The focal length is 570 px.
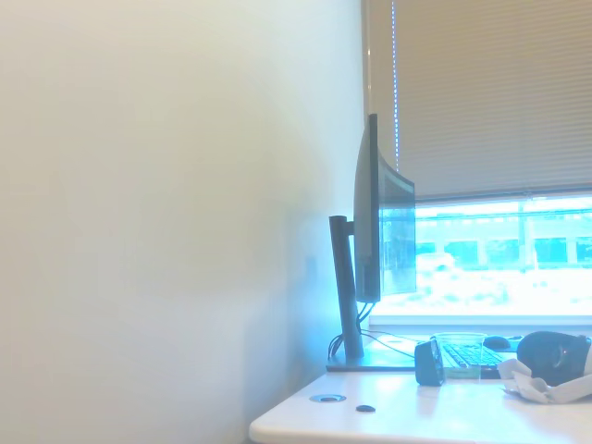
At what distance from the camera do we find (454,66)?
2.38 metres

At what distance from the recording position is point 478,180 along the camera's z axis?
2344 millimetres

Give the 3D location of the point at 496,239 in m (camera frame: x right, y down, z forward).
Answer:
(0.834, 0.059, 2.363)

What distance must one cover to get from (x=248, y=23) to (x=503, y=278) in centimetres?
162.0

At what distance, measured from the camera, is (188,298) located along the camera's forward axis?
90.5 cm

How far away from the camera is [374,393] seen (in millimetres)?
1055

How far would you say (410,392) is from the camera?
105.6cm

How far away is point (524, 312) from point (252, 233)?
1.56m

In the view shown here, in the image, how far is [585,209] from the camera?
226.7 cm

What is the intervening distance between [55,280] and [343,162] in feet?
4.91

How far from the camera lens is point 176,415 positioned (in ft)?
2.77

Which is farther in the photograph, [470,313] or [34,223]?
[470,313]

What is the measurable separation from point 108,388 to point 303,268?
846mm

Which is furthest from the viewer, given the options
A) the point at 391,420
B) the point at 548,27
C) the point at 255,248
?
the point at 548,27

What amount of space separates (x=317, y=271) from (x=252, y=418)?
1.950ft

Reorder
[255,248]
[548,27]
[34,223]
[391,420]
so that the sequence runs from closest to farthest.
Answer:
1. [34,223]
2. [391,420]
3. [255,248]
4. [548,27]

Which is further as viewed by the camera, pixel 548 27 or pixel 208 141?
pixel 548 27

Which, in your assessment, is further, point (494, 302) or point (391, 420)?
point (494, 302)

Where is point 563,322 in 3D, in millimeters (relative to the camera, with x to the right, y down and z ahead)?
(1015, 368, 2164)

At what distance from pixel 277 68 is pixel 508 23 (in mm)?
1384

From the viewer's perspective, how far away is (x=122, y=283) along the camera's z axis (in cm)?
74.5

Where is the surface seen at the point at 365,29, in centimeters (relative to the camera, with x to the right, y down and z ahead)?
(31.3, -86.0, 250.7)

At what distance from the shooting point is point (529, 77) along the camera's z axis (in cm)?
229.8
